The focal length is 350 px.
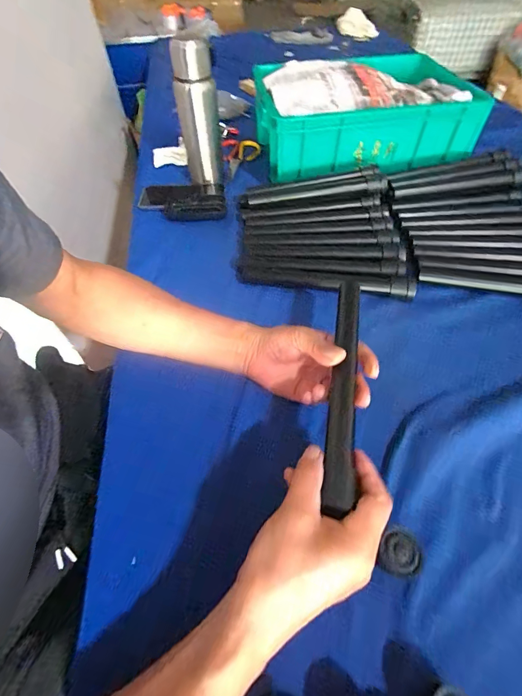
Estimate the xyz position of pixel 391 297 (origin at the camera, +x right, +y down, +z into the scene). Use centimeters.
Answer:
(18.9, -7.9, 49.8)

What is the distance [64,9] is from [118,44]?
30.1cm

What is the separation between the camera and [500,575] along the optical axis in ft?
1.079

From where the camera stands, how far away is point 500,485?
14.28 inches

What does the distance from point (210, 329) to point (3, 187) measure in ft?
0.752

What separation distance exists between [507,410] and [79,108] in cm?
165.5

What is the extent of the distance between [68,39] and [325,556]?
1.655 meters

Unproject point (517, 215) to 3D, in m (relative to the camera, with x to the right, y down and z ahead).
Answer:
(0.435, -0.229, 0.563)

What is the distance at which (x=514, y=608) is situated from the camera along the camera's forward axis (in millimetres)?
317

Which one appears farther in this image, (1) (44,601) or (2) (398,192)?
(2) (398,192)

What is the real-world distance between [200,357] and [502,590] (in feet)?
1.146

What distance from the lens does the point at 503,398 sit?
0.399m

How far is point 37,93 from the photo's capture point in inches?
46.90

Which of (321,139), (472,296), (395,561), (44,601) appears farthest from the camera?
(321,139)

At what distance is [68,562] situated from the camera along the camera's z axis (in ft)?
1.288

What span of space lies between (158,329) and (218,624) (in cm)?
27.0

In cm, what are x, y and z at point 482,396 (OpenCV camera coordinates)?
(25.1, 4.9, 40.4)

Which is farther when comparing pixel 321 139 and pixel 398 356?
pixel 321 139

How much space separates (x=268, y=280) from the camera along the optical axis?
520 millimetres

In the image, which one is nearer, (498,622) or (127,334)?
(498,622)

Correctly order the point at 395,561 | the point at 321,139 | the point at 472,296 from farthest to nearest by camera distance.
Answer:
the point at 321,139
the point at 472,296
the point at 395,561

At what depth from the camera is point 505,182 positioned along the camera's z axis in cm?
58.5

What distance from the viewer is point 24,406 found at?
320mm
